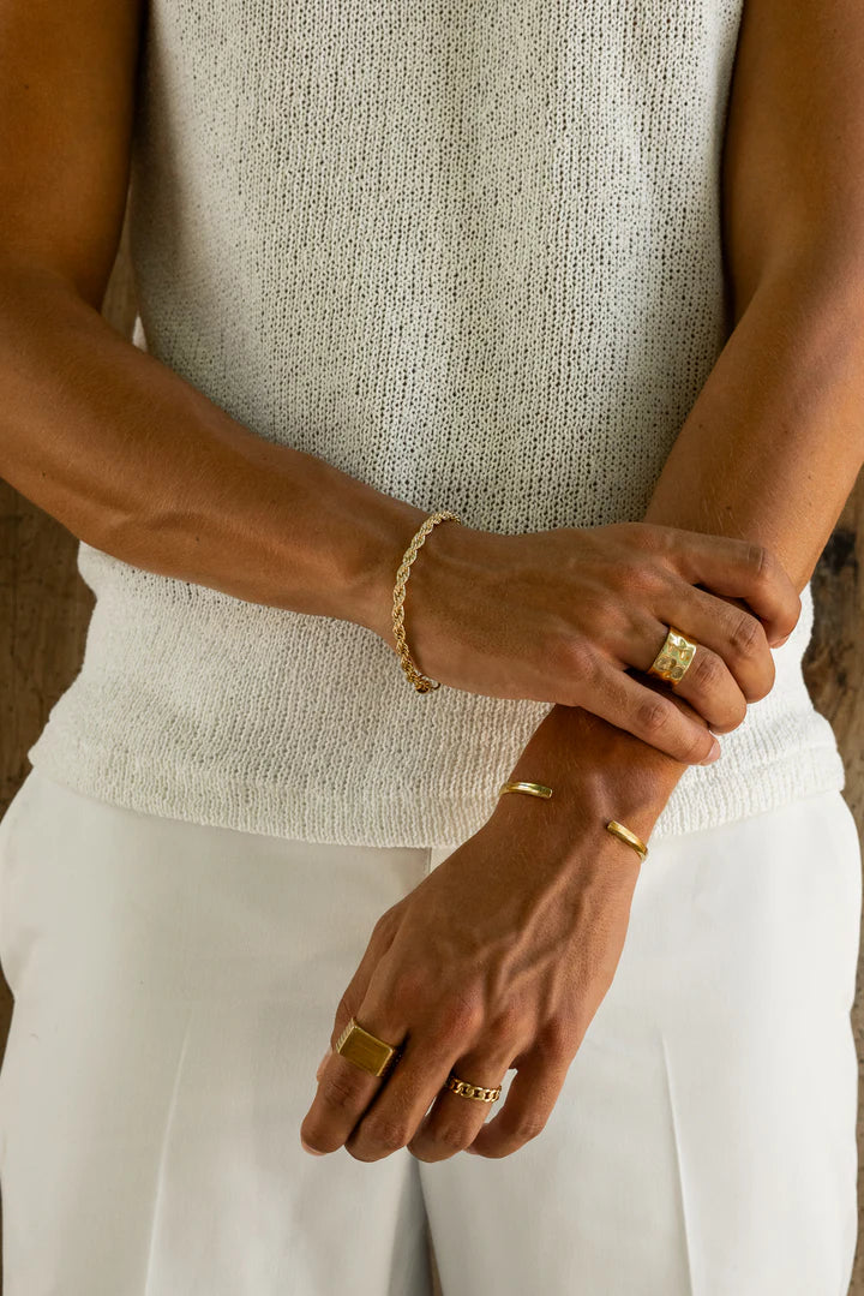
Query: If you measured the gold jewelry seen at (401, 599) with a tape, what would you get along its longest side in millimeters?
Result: 62
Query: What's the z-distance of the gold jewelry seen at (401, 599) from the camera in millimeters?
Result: 647
